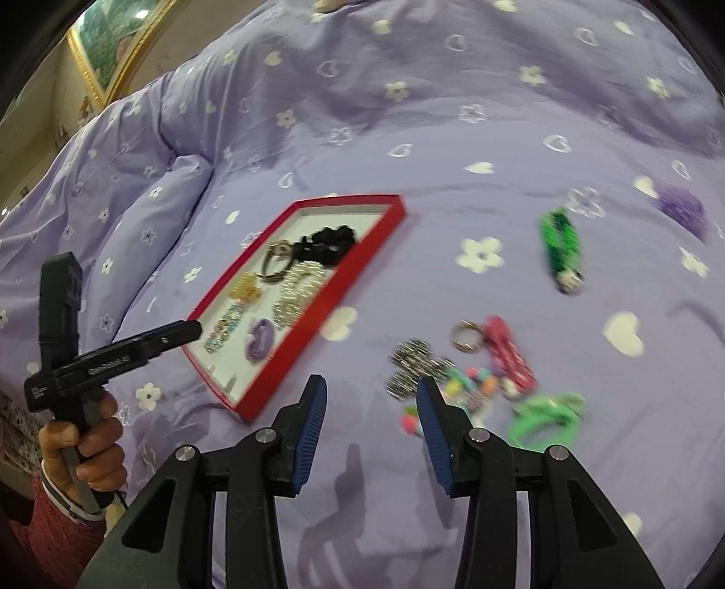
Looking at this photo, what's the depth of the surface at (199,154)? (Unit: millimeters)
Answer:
636
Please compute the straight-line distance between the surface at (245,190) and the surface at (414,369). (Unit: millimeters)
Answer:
571
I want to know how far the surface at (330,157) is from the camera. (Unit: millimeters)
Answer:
454
